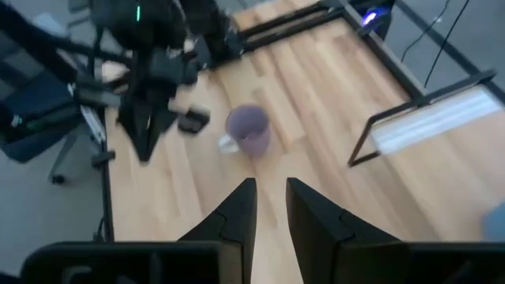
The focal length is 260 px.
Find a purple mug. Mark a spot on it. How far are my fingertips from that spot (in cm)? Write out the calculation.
Where the fingertips would meet: at (276, 187), depth ≈ 10.9 cm
Purple mug: at (246, 137), depth ≈ 53.4 cm
Ahead = object depth − fingertip depth = 53.4 − 10.9 = 42.5 cm
Right of the fingertips ≈ -2.1 cm
Down from the fingertips ≈ -3.1 cm
Straight-line distance = √(ahead² + right² + down²) = √(42.5² + (-2.1)² + (-3.1)²) = 42.7 cm
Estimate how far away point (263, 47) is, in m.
0.75
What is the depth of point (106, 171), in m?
0.63
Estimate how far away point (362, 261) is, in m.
0.05
